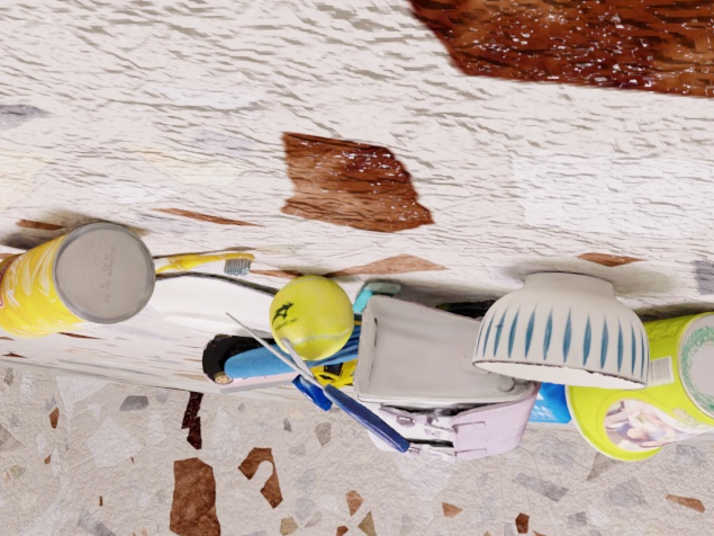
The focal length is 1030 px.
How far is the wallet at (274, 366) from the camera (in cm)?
97.0
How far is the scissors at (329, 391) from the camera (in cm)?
77.9
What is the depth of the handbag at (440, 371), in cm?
85.3
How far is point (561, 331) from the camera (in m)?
0.65
